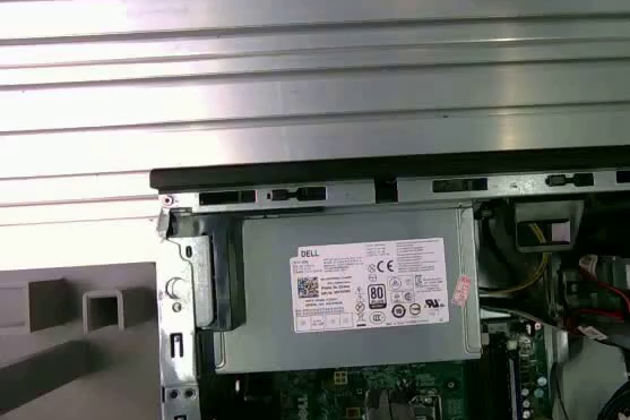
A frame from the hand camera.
Operator: narrower than 4.8 cm, the grey sheet-metal power supply box seen at (260, 296)?
1. Yes
2. No
Robot: 2
Operator: What's the camera depth reading for the grey sheet-metal power supply box seen at (260, 296)?
1. 11 cm
2. 22 cm
Robot: 2
Operator: The grey sheet-metal power supply box seen at (260, 296) — real length?
1. 27 cm
2. 12 cm
3. 18 cm
Robot: 2
